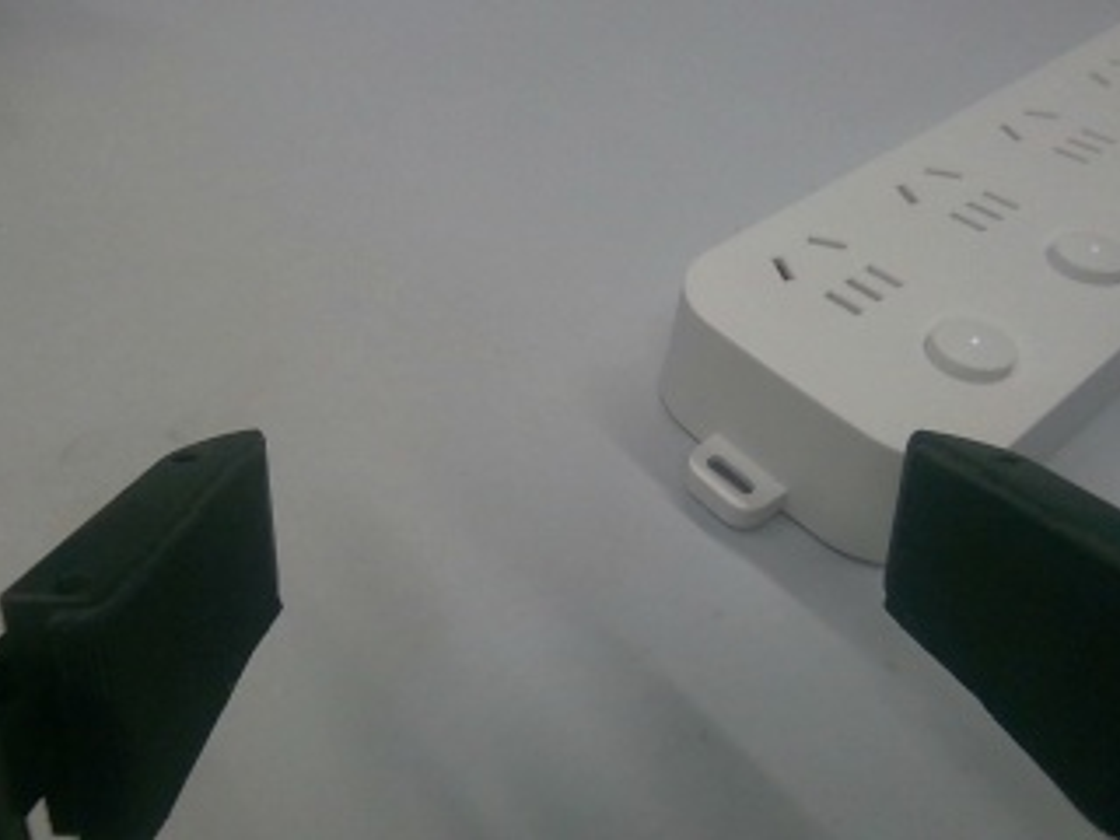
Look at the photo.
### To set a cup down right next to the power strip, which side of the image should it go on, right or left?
right

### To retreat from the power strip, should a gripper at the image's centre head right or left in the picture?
left

